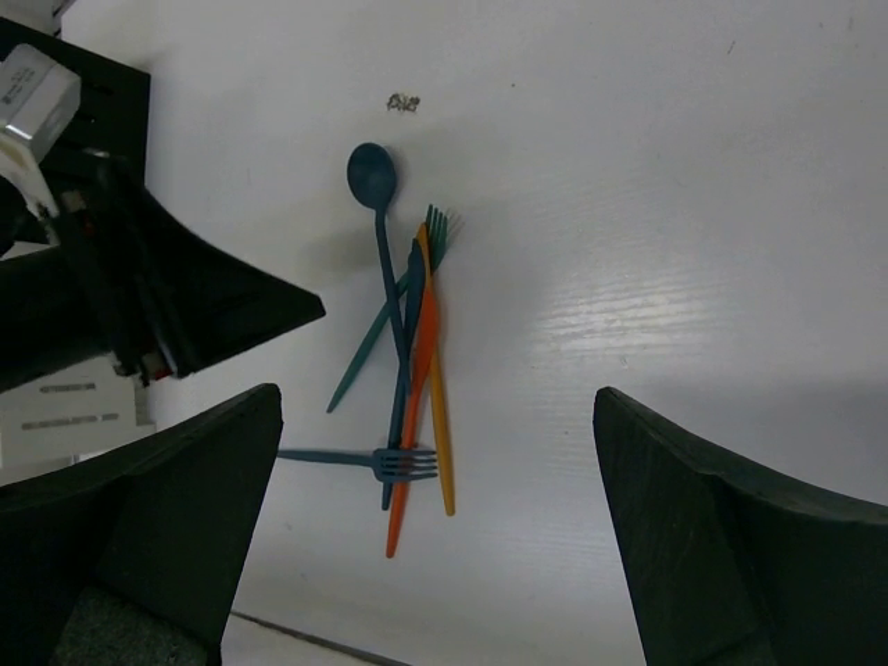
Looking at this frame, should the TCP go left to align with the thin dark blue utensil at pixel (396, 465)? yes
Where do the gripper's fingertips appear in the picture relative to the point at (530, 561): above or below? above
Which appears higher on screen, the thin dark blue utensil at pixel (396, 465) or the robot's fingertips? the robot's fingertips
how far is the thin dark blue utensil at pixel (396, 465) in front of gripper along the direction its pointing approximately 8.4 cm
